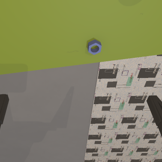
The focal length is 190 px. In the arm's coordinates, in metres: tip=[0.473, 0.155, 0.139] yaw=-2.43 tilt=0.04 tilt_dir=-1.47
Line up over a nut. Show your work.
Nut: at (96, 49)
Going straight down, the gripper lands at: (69, 17)
Gap right in the picture ≈ 0.036 m
Gap up in the picture ≈ -0.042 m
Picture right, in the arm's axes = (cos(yaw), sin(yaw)) = (cos(-2.43), sin(-2.43)) = (-0.757, -0.653)
Picture up, in the arm's axes = (-sin(yaw), cos(yaw)) = (0.653, -0.757)
Move = gap right * picture right + gap up * picture up = 0.036 * (-0.757, -0.653) + (-0.042) * (0.653, -0.757) = (-0.055, 0.008) m
New position = tip + move = (0.473, 0.155) + (-0.055, 0.008) = (0.418, 0.163) m
Length of the move = sqrt((-0.055)^2 + 0.008^2) = 0.056 m
Lined up to begin with (within 0.02 m)? 0.056 >= 0.02, so no
